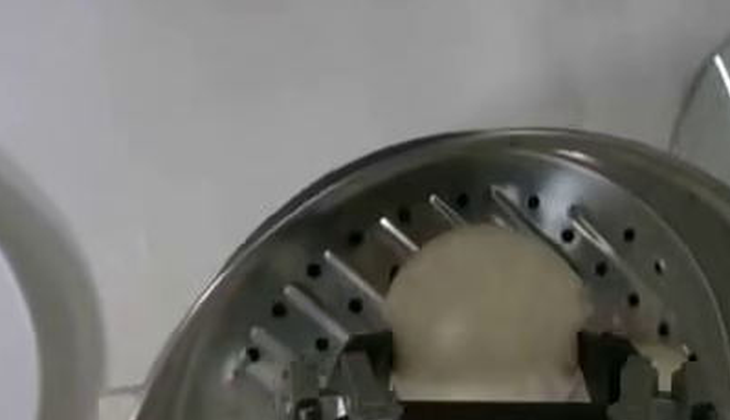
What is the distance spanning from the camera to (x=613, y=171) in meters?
0.247

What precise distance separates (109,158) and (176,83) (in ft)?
0.207

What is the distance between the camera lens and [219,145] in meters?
0.410

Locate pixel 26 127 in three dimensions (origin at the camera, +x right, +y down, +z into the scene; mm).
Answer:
(-204, -51, 400)

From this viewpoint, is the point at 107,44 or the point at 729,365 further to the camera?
the point at 107,44

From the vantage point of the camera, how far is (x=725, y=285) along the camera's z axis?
0.898ft

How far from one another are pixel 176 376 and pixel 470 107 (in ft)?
0.887

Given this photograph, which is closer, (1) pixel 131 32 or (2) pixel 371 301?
(2) pixel 371 301

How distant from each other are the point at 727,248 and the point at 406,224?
147 millimetres

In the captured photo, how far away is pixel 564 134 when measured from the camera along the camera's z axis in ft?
0.675

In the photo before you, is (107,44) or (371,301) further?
(107,44)

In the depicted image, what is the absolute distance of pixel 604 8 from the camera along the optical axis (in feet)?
1.396

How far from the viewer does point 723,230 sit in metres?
0.234

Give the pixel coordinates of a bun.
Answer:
(483, 312)

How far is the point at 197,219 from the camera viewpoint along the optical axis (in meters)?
0.412

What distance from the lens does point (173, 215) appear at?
0.411 meters

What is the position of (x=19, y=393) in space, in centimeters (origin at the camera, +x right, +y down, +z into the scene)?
(-19.7, 10.6, 38.2)

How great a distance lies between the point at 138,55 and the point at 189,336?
240mm
